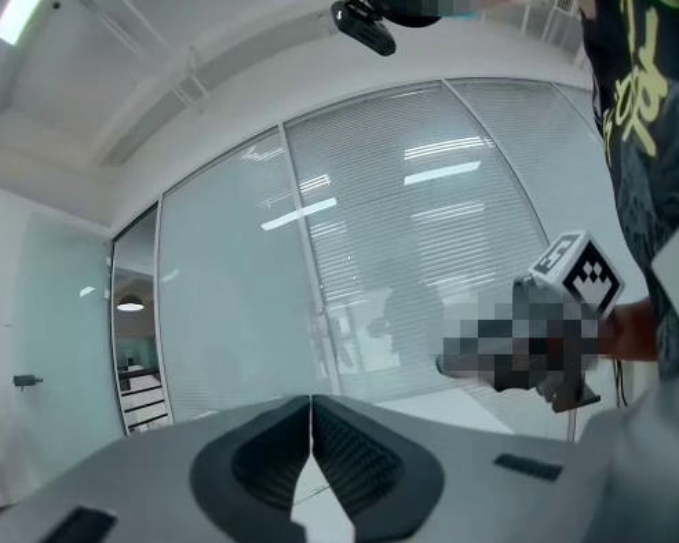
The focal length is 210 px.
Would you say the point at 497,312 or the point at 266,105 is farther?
the point at 266,105

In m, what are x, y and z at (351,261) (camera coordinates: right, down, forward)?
(0.050, -0.042, 0.836)

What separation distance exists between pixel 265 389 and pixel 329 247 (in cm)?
67.9

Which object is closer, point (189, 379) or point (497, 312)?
point (497, 312)

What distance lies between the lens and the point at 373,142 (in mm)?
952

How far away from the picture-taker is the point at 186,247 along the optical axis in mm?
1024

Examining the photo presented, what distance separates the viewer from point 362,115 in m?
1.006

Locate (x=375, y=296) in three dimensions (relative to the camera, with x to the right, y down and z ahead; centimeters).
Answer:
(13.7, 9.5, 78.9)

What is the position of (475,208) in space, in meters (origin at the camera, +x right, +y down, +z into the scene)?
(0.568, -0.266, 0.801)

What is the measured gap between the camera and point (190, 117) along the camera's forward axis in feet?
4.467

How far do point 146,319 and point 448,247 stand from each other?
2.079 metres

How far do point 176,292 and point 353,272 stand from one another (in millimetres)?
1001

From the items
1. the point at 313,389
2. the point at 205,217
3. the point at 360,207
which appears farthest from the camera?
the point at 205,217

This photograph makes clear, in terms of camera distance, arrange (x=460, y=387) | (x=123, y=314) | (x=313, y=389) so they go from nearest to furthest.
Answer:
(x=460, y=387) → (x=313, y=389) → (x=123, y=314)

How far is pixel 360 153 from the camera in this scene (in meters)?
0.949

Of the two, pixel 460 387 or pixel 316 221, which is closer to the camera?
pixel 460 387

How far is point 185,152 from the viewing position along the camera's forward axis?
124.0cm

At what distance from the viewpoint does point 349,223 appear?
34.41 inches

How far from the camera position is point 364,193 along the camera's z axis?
89.6cm

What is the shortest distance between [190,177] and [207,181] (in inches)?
7.81

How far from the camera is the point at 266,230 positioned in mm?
942

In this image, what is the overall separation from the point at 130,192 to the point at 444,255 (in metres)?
2.487

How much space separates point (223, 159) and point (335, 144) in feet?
2.351
